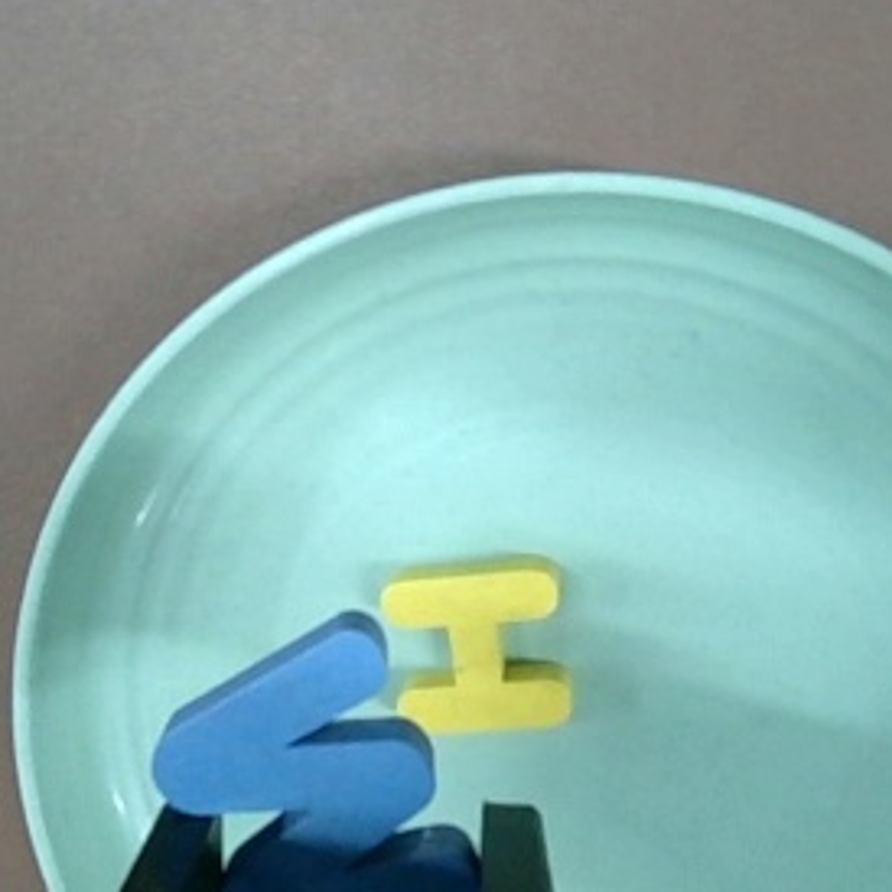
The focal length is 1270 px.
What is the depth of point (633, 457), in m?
0.224
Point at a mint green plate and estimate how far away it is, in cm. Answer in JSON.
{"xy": [883, 747], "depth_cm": 22.7}
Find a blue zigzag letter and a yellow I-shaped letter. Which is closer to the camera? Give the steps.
Blue zigzag letter: pixel (327, 870), depth ≈ 14.9 cm
Yellow I-shaped letter: pixel (463, 600), depth ≈ 22.8 cm
Comparison: 14.9 < 22.8
Closer to the camera: blue zigzag letter
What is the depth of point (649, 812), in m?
0.236
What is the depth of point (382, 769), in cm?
14.8
